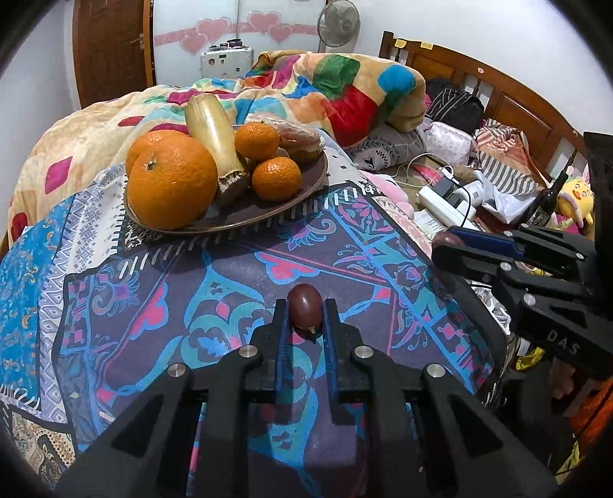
Operator: Can you tell me which is farther away, pixel (256, 232) or pixel (309, 84)?
Robot: The farther one is pixel (309, 84).
Operator: Pixel (214, 72) is how far from the camera?
Robot: It's about 116.9 centimeters away.
Operator: Do you think pixel (404, 115) or pixel (459, 294) is closer to the camera?
Robot: Going with pixel (459, 294).
Operator: What's the distance to pixel (376, 309) from the camera position?
Robot: Approximately 13.3 centimeters.
Operator: Distance from pixel (214, 72) to pixel (256, 232)?
Robot: The distance is about 164.0 centimeters.
Operator: In the actual world, pixel (489, 348) is how far from pixel (309, 84)?
Robot: Best guess: 74.7 centimeters.
